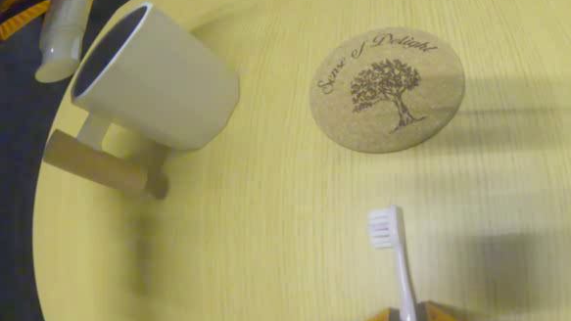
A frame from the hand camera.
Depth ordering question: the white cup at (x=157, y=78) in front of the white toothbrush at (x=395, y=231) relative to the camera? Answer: no
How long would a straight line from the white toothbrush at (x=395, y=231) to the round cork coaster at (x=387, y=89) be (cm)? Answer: 9.2 cm
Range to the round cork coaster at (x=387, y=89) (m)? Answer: 0.171 m
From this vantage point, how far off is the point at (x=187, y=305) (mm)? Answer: 201 mm
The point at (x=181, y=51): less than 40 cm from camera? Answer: yes
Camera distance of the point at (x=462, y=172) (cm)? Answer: 13.6 cm
